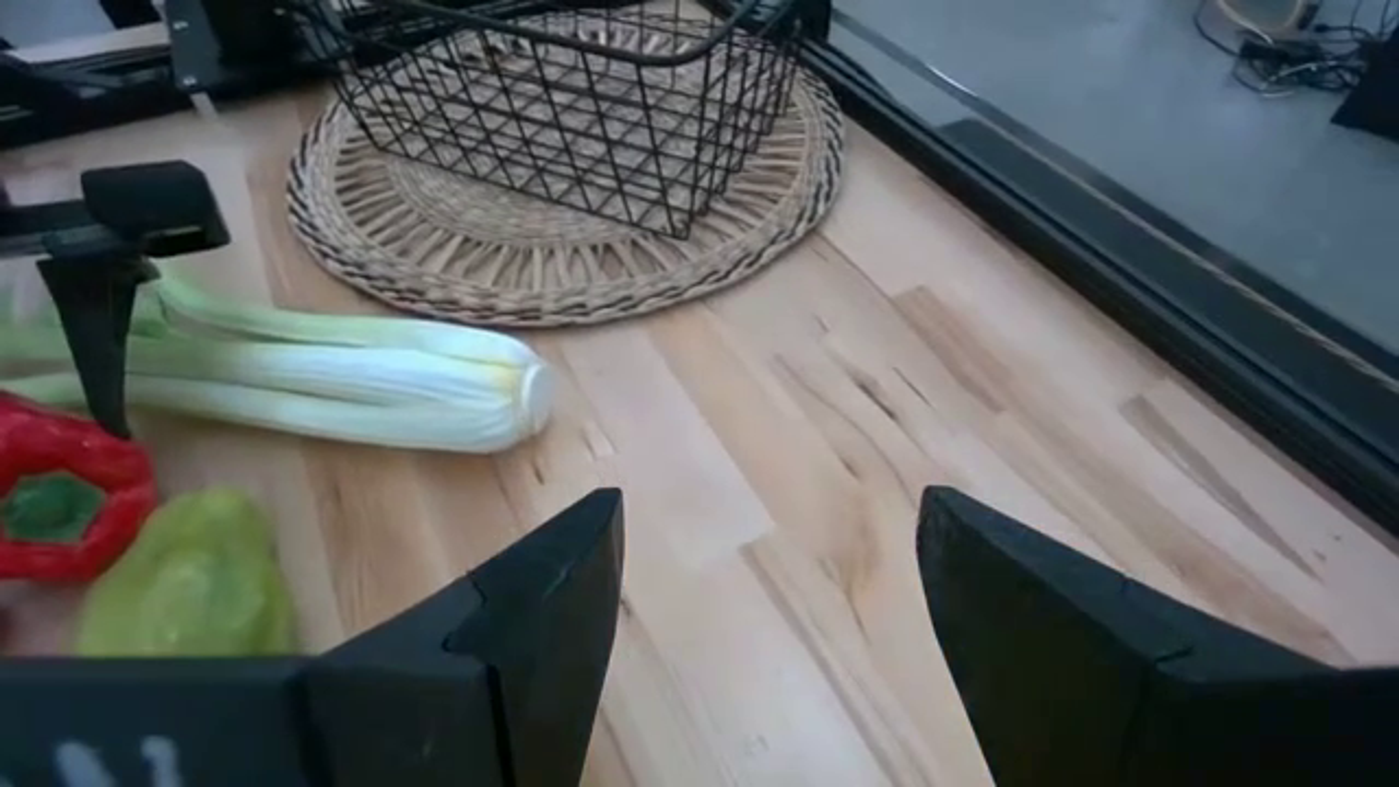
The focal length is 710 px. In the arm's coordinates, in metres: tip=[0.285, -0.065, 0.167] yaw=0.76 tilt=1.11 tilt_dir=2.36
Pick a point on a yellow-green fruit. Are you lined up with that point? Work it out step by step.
Yellow-green fruit: pixel (186, 600)
Going straight down, the gripper lands: below the image
Gap right in the image ≈ -0.188 m
Gap up in the image ≈ 0.045 m
Image right, in the arm's axes = (cos(yaw), sin(yaw)) = (cos(0.76), sin(0.76)) = (0.725, 0.689)
Image up, in the arm's axes = (-sin(yaw), cos(yaw)) = (-0.689, 0.725)
Move = gap right × image right + gap up × image up = -0.188 × (0.725, 0.689) + 0.045 × (-0.689, 0.725) = (-0.167, -0.097) m
New position = tip + move = (0.285, -0.065) + (-0.167, -0.097) = (0.118, -0.162) m
Length of the move = √((-0.167)² + (-0.097)²) = 0.193 m
Lined up (within 0.02 m)? 0.193 ≥ 0.02, so no
